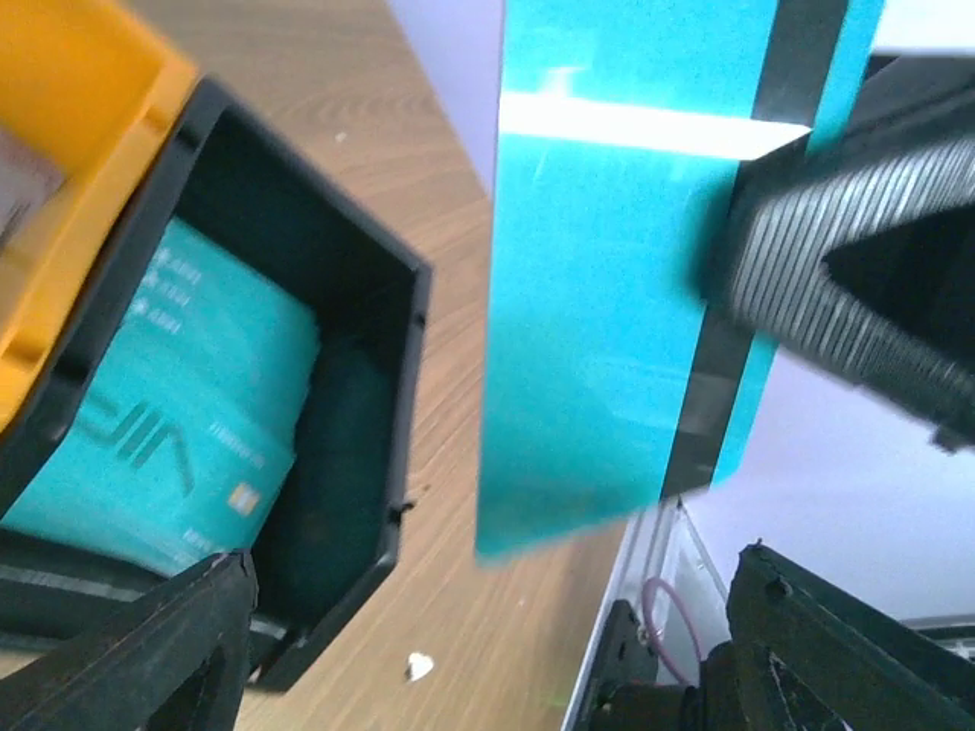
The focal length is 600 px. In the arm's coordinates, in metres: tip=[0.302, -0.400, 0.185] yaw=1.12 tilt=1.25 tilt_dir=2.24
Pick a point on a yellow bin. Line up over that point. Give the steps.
Yellow bin: at (96, 90)
Spot straight below the gripper: (53, 673)
Error right in the image ≈ -0.068 m (as if seen from straight overhead; perspective puts the point's pixel right of the landing spot)
Error up in the image ≈ 0.165 m
Image right, in the arm's axes = (cos(yaw), sin(yaw)) = (cos(1.12), sin(1.12)) = (0.436, 0.900)
Image up, in the arm's axes = (-sin(yaw), cos(yaw)) = (-0.900, 0.436)
Move = error right × image right + error up × image up = -0.068 × (0.436, 0.900) + 0.165 × (-0.900, 0.436) = (-0.178, 0.011) m
Target = tip + move = (0.302, -0.400) + (-0.178, 0.011) = (0.124, -0.389) m
Distance to move = √((-0.178)² + 0.011²) = 0.178 m
Lined up before moving (within 0.02 m)? 0.178 ≥ 0.02, so no
